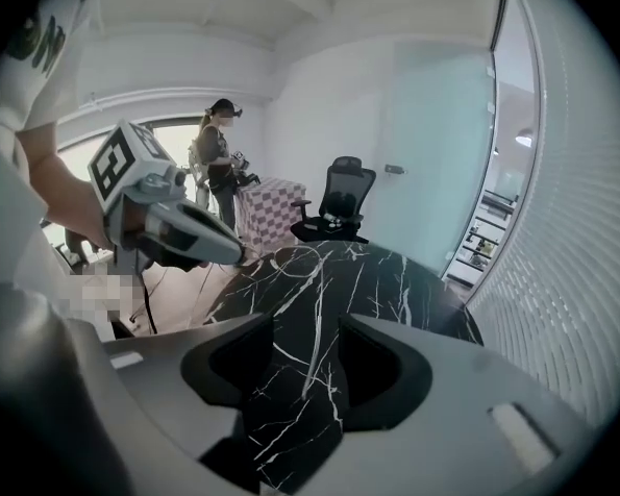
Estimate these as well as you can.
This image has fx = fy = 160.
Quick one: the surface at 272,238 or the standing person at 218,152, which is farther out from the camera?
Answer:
surface at 272,238
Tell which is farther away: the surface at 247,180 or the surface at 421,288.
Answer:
surface at 247,180
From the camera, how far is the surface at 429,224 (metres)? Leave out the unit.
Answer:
1.31
